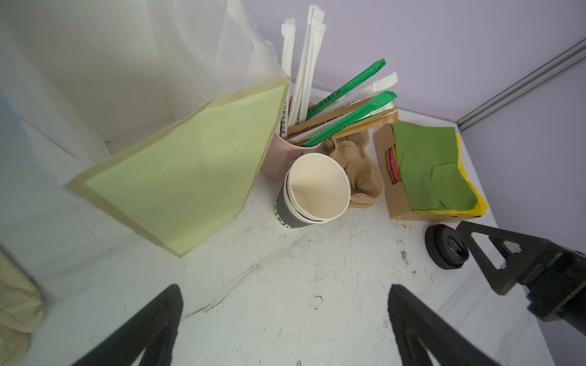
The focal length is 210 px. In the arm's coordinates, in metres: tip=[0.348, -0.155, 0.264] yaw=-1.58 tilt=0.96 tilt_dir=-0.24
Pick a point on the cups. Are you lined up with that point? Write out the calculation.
Cups: pixel (314, 190)
Where the gripper would land if lowered vertically: (233, 293)
Offset right in the image ≈ 0.113 m
Offset up in the image ≈ 0.143 m
Image right, in the arm's axes = (cos(yaw), sin(yaw)) = (cos(-1.58), sin(-1.58)) = (-0.009, -1.000)
Image up, in the arm's axes = (-sin(yaw), cos(yaw)) = (1.000, -0.009)
Move = offset right × image right + offset up × image up = 0.113 × (-0.009, -1.000) + 0.143 × (1.000, -0.009) = (0.142, -0.114) m
Target = tip + move = (0.348, -0.155) + (0.142, -0.114) = (0.490, -0.269) m
Distance to move = √(0.142² + (-0.114)²) = 0.182 m
Lined up (within 0.02 m)? 0.182 ≥ 0.02, so no
